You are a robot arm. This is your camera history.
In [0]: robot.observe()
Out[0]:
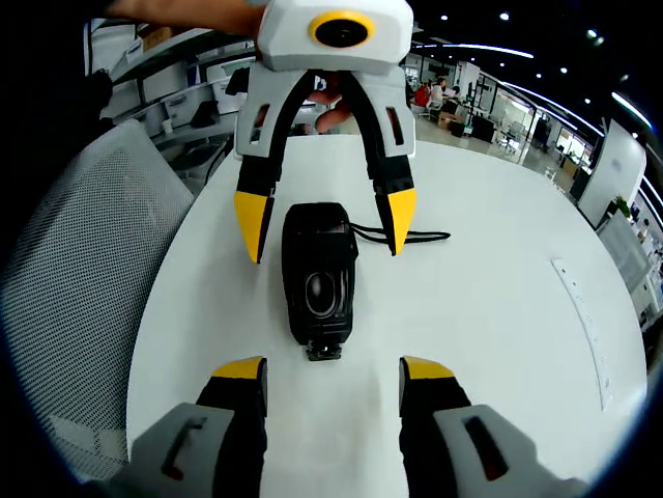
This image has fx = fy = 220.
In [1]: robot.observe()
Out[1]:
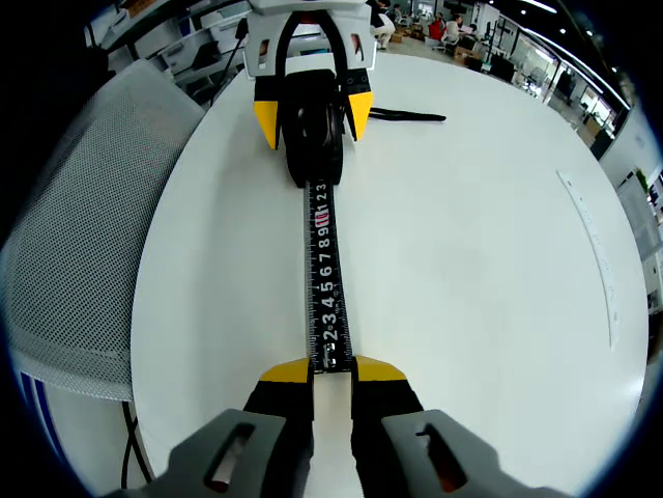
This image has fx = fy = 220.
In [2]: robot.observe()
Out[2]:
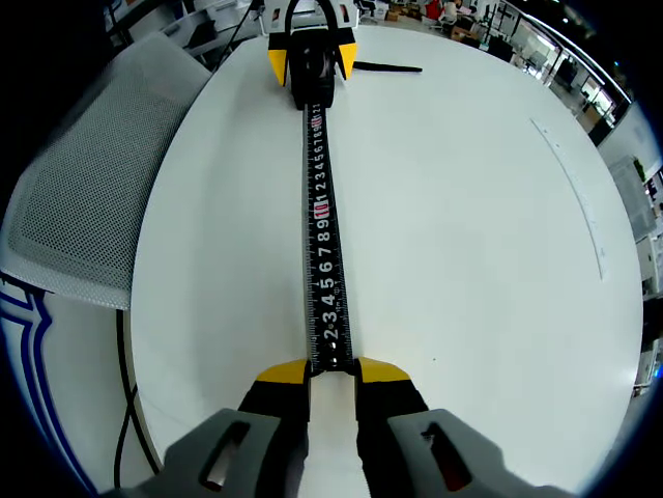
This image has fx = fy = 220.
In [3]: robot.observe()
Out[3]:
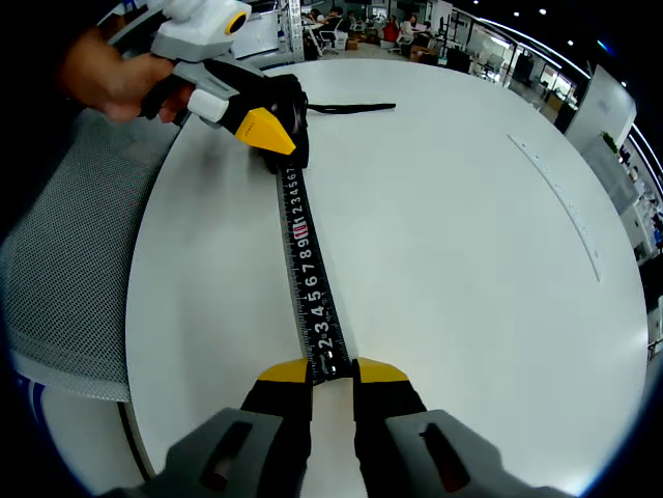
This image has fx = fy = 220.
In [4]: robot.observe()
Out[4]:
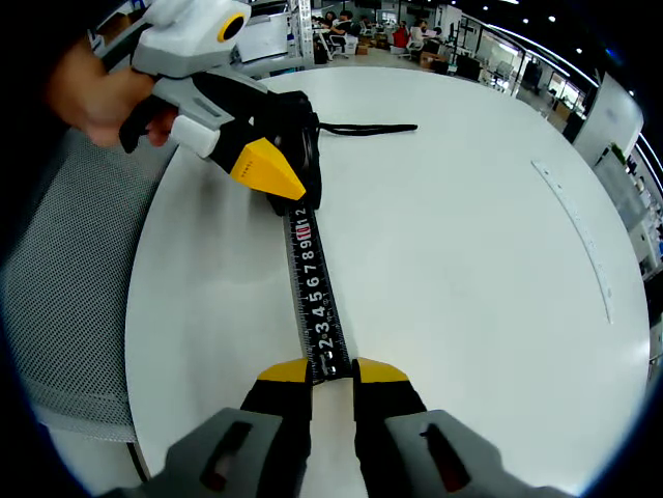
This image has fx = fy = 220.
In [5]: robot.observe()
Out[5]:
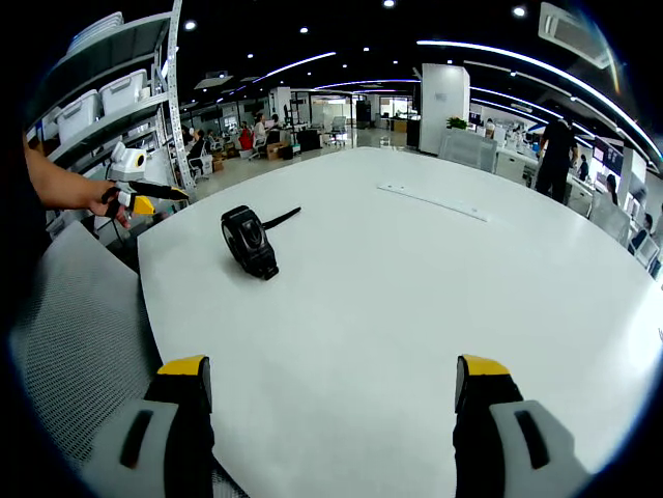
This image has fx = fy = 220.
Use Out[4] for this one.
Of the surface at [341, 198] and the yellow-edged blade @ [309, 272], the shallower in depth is the yellow-edged blade @ [309, 272].
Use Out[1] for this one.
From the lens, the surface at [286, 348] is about 12.8 centimetres away.
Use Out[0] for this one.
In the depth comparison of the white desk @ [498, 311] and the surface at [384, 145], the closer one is the surface at [384, 145].
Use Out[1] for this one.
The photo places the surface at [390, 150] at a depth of 19.5 centimetres.
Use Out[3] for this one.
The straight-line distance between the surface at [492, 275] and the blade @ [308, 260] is 14.7 centimetres.
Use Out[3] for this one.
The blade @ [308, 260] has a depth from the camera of 14.3 centimetres.
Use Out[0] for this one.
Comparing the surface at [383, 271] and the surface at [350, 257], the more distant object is the surface at [383, 271].
